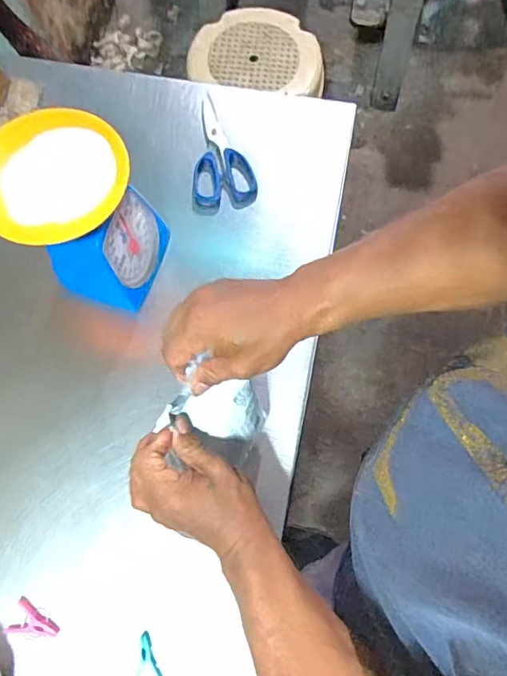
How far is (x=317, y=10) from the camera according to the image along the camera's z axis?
1.993 metres

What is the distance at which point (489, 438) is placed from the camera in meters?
0.274

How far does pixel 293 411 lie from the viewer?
1.983 feet

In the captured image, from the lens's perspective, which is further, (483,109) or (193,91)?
(483,109)

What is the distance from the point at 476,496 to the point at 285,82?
1.255 metres

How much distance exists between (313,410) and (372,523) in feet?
3.464

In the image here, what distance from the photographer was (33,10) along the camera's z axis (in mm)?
1523

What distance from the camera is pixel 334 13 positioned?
1983mm

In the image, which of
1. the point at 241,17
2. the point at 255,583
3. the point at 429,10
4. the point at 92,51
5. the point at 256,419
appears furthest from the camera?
the point at 429,10

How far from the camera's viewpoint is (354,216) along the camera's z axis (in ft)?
5.355

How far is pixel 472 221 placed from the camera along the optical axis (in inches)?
14.06

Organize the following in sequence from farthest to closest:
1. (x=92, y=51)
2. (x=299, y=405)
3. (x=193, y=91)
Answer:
1. (x=92, y=51)
2. (x=193, y=91)
3. (x=299, y=405)

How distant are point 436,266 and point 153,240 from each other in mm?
394

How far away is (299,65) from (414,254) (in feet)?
3.572

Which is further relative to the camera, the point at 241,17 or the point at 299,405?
the point at 241,17

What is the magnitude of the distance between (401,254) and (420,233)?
20 mm

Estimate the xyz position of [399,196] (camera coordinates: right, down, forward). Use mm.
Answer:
(481, -449, 1675)

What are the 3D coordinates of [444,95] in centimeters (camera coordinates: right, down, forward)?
(67.8, -83.5, 184.9)

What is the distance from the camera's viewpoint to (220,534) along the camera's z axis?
0.391 metres

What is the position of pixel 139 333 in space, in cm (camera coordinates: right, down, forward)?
(-18.8, -0.1, 84.1)

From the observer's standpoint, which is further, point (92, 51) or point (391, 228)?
point (92, 51)

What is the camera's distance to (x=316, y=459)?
52.71 inches

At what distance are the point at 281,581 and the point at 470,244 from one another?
0.285 m
